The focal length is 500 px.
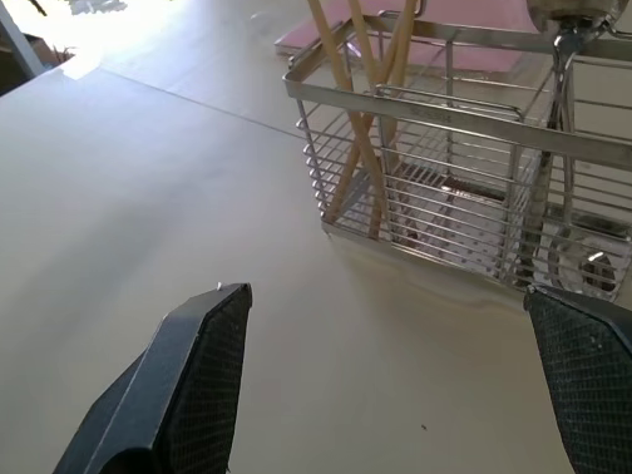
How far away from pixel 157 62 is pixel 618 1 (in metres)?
0.606

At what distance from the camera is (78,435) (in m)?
0.059

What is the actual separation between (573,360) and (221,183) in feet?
1.385

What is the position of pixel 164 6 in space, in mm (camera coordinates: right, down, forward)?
(-253, -385, 845)

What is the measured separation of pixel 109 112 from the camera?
0.628m

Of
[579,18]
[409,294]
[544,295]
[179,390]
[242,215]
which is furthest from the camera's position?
[242,215]

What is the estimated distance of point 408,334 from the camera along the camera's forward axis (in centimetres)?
31.6

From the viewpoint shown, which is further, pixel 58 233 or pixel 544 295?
pixel 58 233

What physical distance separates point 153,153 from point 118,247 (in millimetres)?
141

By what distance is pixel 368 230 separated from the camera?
1.248ft

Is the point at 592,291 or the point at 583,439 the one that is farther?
the point at 592,291

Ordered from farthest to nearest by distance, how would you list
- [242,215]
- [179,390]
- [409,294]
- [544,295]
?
[242,215] > [409,294] > [544,295] > [179,390]

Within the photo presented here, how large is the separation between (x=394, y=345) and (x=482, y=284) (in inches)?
2.91

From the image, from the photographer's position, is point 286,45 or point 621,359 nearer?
point 621,359

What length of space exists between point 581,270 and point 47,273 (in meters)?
0.417

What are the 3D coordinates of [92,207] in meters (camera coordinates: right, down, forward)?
(-0.220, -0.029, 0.489)

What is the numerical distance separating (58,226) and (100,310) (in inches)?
5.41

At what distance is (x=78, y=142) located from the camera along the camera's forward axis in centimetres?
58.6

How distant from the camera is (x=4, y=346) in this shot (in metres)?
0.380

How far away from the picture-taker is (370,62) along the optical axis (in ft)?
1.027

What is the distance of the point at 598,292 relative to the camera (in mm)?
291

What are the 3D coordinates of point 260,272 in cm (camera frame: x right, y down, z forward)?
(-4.3, 2.8, 38.3)

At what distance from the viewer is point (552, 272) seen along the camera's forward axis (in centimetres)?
30.5
